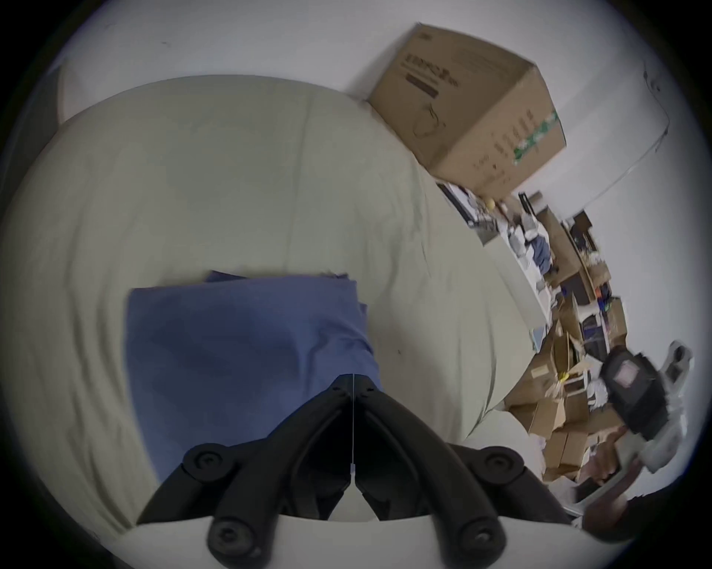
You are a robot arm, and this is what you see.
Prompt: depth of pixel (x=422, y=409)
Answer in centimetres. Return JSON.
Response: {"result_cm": 22}

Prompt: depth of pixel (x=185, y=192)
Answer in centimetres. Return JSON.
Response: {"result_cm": 19}

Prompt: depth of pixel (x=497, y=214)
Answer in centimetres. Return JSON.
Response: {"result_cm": 70}

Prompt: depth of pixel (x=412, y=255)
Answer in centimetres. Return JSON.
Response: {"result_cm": 33}

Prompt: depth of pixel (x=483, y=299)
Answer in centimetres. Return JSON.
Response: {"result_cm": 38}

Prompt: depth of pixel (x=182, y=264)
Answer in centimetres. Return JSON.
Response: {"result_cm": 16}

